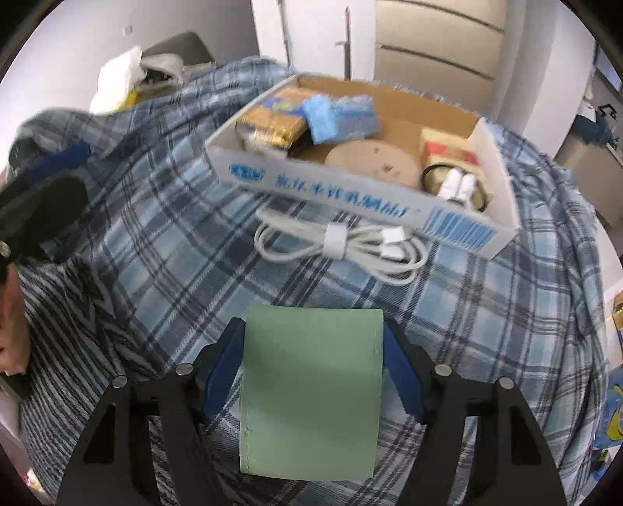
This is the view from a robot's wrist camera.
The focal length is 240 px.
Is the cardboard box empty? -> No, it has several items inside.
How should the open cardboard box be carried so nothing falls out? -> Keep it level and upright
Estimate how far from the lens point <182, 379> is. -> ~67mm
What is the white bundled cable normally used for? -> Carrying power or data between devices
depth from camera for the shallow cardboard box at <331, 187> -> ~153mm
Is point <366, 264> further back in the scene than the pale green folded cloth at <311, 389>? (Y/N) -> Y
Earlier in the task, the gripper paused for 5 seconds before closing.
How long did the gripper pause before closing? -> 5 seconds
what depth is the plaid sheet at <175, 217> at -> ~184mm
